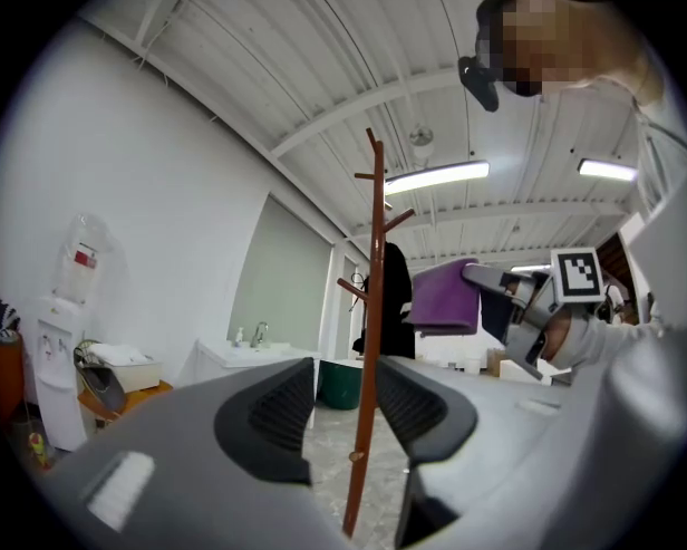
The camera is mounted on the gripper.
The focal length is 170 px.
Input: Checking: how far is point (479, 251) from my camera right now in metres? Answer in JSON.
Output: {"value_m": 3.09}
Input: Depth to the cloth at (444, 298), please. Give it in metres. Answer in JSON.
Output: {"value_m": 0.24}
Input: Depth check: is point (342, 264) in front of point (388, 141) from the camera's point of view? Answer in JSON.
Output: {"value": false}
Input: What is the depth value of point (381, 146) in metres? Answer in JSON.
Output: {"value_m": 0.51}
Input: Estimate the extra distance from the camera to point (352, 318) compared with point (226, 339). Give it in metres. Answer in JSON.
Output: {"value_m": 2.09}
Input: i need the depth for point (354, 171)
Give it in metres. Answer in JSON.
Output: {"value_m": 1.85}
